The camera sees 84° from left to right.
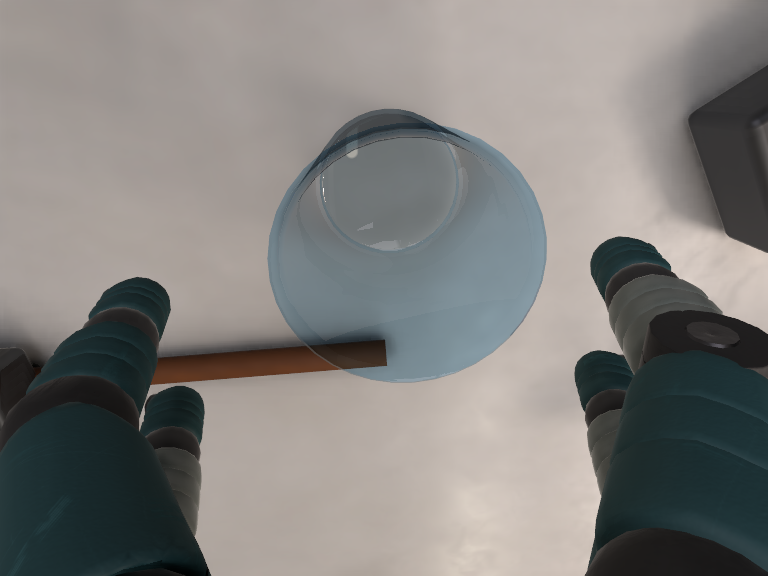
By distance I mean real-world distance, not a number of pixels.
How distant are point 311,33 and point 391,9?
0.042 m

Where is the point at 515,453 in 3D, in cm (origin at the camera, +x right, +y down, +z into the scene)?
(10.8, 13.6, 35.2)

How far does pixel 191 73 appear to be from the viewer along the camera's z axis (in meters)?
0.225

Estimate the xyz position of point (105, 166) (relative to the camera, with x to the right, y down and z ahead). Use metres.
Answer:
(-0.158, -0.069, 0.244)

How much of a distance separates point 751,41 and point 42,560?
33.6 centimetres

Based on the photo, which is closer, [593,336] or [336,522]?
[593,336]

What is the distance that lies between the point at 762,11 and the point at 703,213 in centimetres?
10.8

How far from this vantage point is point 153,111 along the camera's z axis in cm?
23.2

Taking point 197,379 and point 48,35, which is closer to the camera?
point 48,35

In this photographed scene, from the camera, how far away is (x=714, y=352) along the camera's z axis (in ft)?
0.215

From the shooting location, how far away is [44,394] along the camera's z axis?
0.069 metres

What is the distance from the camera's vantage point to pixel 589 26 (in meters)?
0.223

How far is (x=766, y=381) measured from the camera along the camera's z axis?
6.1cm

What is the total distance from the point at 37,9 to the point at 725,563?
1.019ft

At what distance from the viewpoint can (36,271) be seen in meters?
0.269

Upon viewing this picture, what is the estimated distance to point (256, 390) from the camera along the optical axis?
1.032ft

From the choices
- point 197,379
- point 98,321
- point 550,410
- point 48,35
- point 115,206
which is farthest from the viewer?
point 550,410

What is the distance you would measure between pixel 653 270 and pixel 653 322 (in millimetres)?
26

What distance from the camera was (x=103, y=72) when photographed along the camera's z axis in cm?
22.4

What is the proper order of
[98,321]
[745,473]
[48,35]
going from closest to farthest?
[745,473] → [98,321] → [48,35]

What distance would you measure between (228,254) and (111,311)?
0.179 metres

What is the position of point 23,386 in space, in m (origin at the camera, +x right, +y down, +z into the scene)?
(-0.232, 0.063, 0.275)

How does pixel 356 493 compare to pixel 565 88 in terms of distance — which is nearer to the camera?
pixel 565 88
